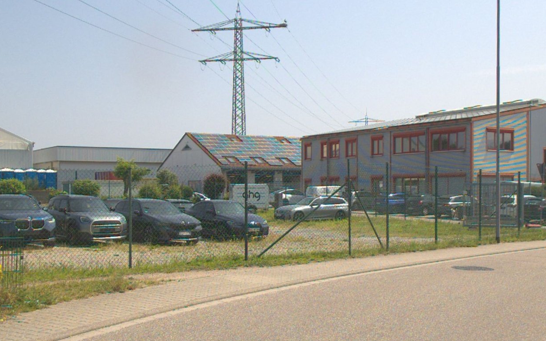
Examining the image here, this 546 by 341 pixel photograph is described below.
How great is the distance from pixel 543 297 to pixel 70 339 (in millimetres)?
7092

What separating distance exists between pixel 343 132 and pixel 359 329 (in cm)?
5807

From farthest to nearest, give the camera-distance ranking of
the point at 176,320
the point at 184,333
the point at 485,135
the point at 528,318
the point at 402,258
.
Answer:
1. the point at 485,135
2. the point at 402,258
3. the point at 528,318
4. the point at 176,320
5. the point at 184,333

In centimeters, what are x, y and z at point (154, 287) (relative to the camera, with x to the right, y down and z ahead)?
(-178, 168, 1074)

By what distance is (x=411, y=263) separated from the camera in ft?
48.7

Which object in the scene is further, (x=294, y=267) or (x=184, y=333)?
(x=294, y=267)

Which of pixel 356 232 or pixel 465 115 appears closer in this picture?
pixel 356 232

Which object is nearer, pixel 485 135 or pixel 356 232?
pixel 356 232

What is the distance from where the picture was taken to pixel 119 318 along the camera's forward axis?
830 cm

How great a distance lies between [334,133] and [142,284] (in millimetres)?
57031

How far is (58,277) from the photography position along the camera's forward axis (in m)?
12.2

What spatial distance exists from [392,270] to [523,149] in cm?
4472

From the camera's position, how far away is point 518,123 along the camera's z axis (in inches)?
2157

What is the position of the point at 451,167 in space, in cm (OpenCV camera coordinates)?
(1355, -22, 5401)

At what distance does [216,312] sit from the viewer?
354 inches

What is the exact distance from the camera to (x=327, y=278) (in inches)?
490

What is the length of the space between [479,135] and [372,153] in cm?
1157

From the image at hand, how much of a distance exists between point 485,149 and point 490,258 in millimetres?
37958

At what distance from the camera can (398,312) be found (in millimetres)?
9239

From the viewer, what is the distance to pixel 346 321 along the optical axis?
8.56m

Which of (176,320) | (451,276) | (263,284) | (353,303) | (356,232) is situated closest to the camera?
(176,320)

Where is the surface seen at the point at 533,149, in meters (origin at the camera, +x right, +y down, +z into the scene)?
(20.34, -1.55, 55.61)

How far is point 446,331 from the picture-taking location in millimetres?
8085
